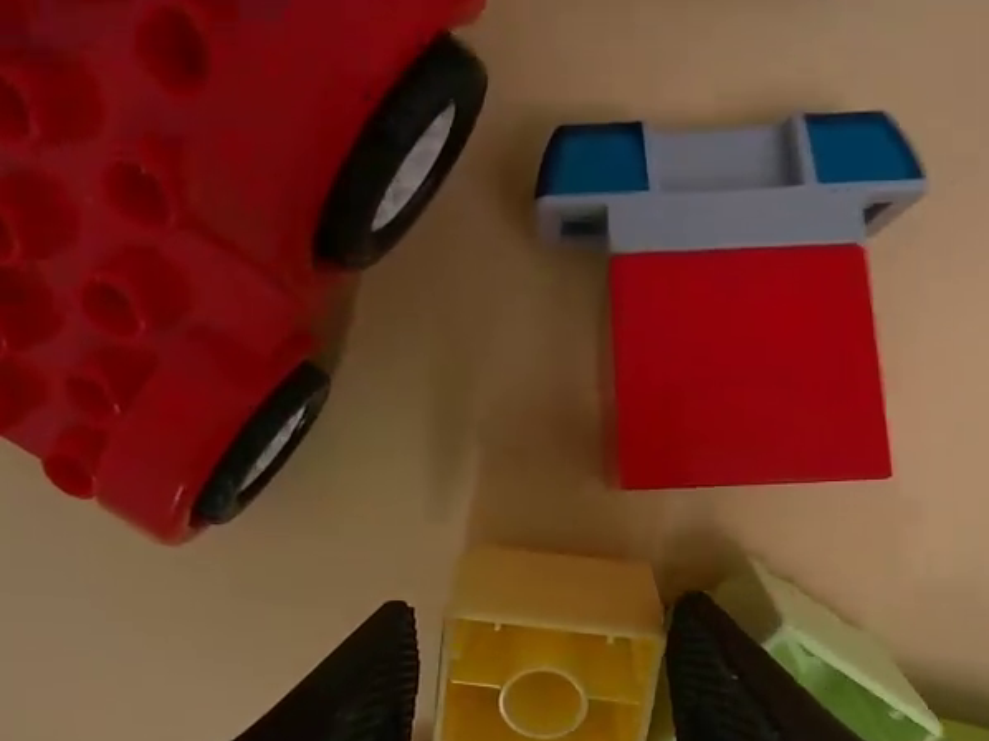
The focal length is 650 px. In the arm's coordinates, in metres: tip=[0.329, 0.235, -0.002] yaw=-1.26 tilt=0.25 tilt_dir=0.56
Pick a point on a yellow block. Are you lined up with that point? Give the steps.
Yellow block: pixel (546, 705)
Where the gripper would land: (546, 632)
Gap right in the image: about -0.001 m
Gap up in the image: about -0.012 m
Image right, in the arm's axes = (cos(yaw), sin(yaw)) = (cos(-1.26), sin(-1.26)) = (0.306, -0.952)
Image up, in the arm's axes = (-sin(yaw), cos(yaw)) = (0.952, 0.306)
Move = gap right * image right + gap up * image up = -0.001 * (0.306, -0.952) + (-0.012) * (0.952, 0.306) = (-0.012, -0.003) m
Goal = tip + move = (0.329, 0.235) + (-0.012, -0.003) = (0.317, 0.232) m
Distance to move = sqrt((-0.012)^2 + (-0.003)^2) = 0.012 m
Lined up (within 0.02 m)? 0.012 < 0.02, so yes
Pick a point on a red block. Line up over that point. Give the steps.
Red block: pixel (753, 368)
Where the gripper would land: (546, 632)
Gap right in the image: about 0.025 m
Gap up in the image: about 0.040 m
Image right, in the arm's axes = (cos(yaw), sin(yaw)) = (cos(-1.26), sin(-1.26)) = (0.306, -0.952)
Image up, in the arm's axes = (-sin(yaw), cos(yaw)) = (0.952, 0.306)
Move = gap right * image right + gap up * image up = 0.025 * (0.306, -0.952) + 0.040 * (0.952, 0.306) = (0.046, -0.012) m
Goal = tip + move = (0.329, 0.235) + (0.046, -0.012) = (0.375, 0.223) m
Distance to move = sqrt(0.046^2 + (-0.012)^2) = 0.048 m
Lined up to begin with (within 0.02 m)? 0.048 >= 0.02, so no
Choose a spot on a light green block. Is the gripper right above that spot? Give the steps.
Light green block: pixel (836, 665)
Where the gripper would land: (546, 632)
Gap right in the image: about 0.041 m
Gap up in the image: about -0.003 m
Image right, in the arm's axes = (cos(yaw), sin(yaw)) = (cos(-1.26), sin(-1.26)) = (0.306, -0.952)
Image up, in the arm's axes = (-sin(yaw), cos(yaw)) = (0.952, 0.306)
Move = gap right * image right + gap up * image up = 0.041 * (0.306, -0.952) + (-0.003) * (0.952, 0.306) = (0.010, -0.040) m
Goal = tip + move = (0.329, 0.235) + (0.010, -0.040) = (0.339, 0.195) m
Distance to move = sqrt(0.010^2 + (-0.040)^2) = 0.041 m
Lined up (within 0.02 m)? 0.041 >= 0.02, so no
